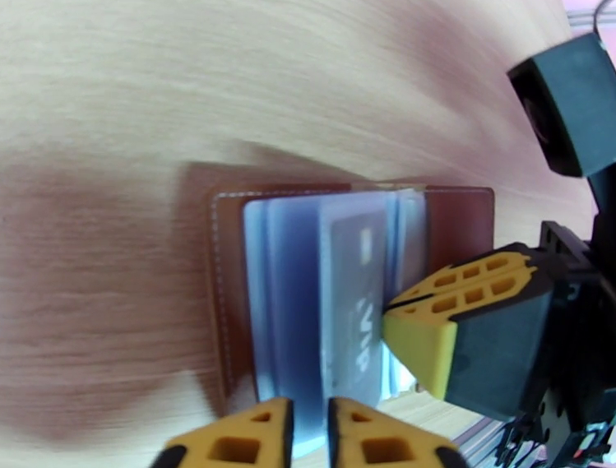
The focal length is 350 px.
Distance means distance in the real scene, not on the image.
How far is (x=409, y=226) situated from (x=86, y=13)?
0.148 metres

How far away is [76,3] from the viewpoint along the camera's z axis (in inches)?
2.70

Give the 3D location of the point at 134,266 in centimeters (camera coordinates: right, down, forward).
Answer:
(-5.1, 0.9, 9.2)

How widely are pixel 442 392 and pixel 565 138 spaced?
0.097 meters

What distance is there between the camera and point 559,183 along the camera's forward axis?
0.989ft

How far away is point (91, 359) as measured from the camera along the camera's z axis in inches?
3.31

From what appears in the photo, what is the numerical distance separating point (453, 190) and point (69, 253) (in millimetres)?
168

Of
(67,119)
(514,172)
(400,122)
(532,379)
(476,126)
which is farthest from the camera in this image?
(514,172)

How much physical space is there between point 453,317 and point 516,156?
7.25 inches

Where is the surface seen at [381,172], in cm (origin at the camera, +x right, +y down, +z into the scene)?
(3.1, -2.6, 14.1)

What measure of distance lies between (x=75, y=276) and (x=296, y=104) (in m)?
0.092

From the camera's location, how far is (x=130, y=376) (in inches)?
3.59

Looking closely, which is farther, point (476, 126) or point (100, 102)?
point (476, 126)

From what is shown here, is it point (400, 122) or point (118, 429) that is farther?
point (400, 122)

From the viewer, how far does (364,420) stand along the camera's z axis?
0.076 metres

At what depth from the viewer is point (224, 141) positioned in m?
0.104

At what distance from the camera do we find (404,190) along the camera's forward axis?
0.470 feet

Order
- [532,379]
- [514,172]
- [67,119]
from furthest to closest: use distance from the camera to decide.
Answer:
1. [514,172]
2. [532,379]
3. [67,119]

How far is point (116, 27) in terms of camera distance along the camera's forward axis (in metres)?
0.079

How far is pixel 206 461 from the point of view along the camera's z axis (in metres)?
0.056

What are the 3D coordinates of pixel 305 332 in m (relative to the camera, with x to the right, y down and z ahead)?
(-0.001, 0.034, 0.115)

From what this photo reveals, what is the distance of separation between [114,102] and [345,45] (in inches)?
3.65

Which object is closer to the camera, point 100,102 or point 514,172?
point 100,102
